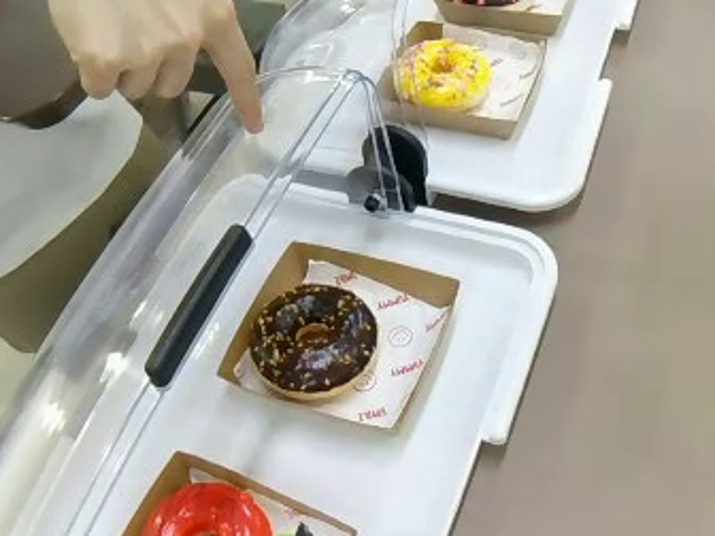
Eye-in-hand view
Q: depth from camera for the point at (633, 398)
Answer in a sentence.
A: In this image, the depth of the point at (633, 398) is roughly 51.6 cm.
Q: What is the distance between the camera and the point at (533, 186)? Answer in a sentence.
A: In camera coordinates, the point at (533, 186) has a depth of 63.4 cm.
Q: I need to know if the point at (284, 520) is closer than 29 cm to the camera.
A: No.
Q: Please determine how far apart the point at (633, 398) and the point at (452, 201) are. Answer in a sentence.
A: In the real scene, the point at (633, 398) and the point at (452, 201) are separated by 23.5 cm, point to point.
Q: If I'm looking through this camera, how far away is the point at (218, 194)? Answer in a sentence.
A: Looking through the camera, the point at (218, 194) is about 43.3 cm away.
